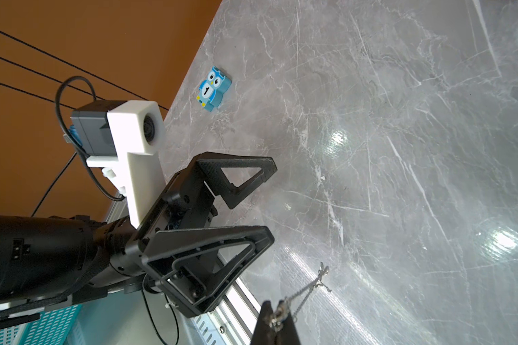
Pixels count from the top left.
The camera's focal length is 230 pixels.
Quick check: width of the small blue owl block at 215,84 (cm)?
7 centimeters
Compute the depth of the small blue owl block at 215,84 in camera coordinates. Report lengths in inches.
17 inches
